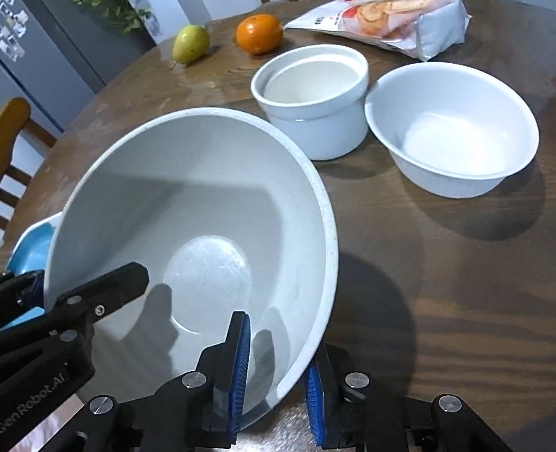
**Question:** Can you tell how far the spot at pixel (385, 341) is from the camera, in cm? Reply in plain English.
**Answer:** In camera coordinates, the spot at pixel (385, 341) has a depth of 15 cm.

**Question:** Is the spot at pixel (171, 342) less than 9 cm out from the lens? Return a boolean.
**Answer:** false

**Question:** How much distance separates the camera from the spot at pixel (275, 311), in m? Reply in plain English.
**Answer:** Along the camera's viewing axis, the spot at pixel (275, 311) is 0.14 m out.

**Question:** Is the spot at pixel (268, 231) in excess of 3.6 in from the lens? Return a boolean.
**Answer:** true

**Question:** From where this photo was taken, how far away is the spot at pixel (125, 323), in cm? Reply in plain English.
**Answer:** The range from the camera to the spot at pixel (125, 323) is 15 cm.

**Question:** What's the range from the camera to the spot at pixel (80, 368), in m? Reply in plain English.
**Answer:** Along the camera's viewing axis, the spot at pixel (80, 368) is 0.08 m out.

